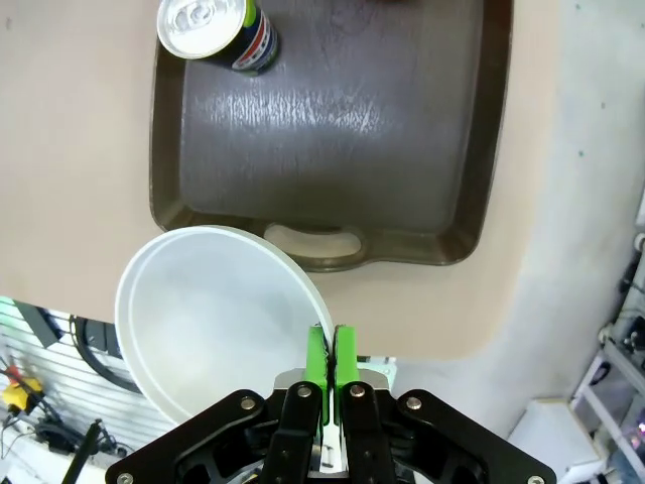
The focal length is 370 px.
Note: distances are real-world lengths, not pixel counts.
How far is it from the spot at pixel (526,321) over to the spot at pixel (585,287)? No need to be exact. 0.3 m
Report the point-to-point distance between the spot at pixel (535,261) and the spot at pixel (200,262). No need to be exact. 1.5 m
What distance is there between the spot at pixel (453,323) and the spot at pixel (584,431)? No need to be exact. 1.8 m
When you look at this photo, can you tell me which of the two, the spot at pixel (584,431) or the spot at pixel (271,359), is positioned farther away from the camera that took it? the spot at pixel (584,431)
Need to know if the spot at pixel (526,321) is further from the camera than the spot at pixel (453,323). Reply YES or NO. YES
